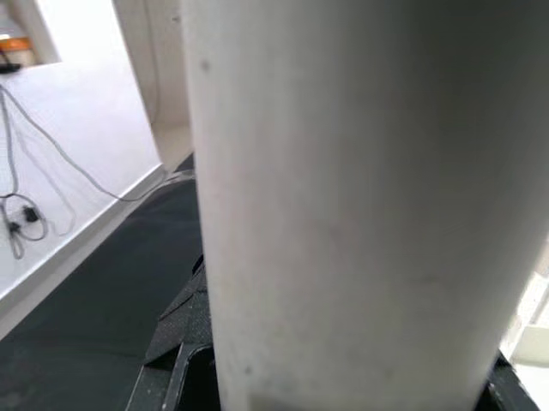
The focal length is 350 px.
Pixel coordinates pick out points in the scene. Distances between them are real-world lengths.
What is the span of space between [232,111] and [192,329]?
42mm

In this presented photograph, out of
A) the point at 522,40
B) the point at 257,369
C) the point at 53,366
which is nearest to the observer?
the point at 522,40

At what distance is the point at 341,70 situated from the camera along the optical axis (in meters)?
0.04

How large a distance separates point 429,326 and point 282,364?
0.080 ft

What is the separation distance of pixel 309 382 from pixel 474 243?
0.114ft

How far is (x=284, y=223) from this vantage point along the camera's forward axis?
1.92 inches

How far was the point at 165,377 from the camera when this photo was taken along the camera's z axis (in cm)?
6.1

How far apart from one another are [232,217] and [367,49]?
0.096 ft

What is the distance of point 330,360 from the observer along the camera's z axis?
0.183 feet

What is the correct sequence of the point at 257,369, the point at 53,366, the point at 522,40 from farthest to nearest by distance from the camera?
1. the point at 53,366
2. the point at 257,369
3. the point at 522,40

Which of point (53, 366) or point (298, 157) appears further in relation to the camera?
point (53, 366)

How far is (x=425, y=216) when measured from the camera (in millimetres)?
46

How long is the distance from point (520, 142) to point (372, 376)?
42 millimetres

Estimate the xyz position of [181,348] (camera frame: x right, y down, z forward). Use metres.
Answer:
(-0.017, 0.027, 0.063)

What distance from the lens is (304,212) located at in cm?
4.8

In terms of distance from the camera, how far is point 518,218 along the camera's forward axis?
48 millimetres

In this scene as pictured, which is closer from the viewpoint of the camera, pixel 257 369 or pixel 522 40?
pixel 522 40

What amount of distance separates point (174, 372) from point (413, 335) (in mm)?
40

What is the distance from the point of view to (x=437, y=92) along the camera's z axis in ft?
0.14

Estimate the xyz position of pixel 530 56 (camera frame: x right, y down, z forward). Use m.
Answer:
(0.030, -0.017, 0.040)

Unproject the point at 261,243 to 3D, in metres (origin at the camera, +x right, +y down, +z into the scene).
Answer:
(-0.002, 0.006, 0.051)

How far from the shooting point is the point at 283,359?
57 mm

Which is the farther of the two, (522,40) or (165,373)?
(165,373)
